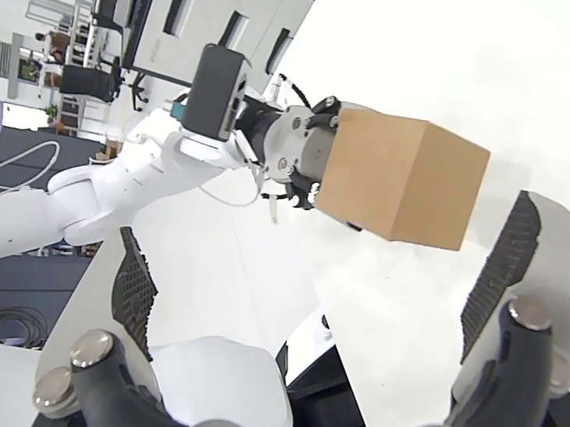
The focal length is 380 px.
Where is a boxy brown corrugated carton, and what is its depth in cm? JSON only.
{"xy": [400, 179], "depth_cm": 24.4}
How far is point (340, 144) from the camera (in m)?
0.291
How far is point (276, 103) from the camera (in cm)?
41.2
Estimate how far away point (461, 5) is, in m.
0.426
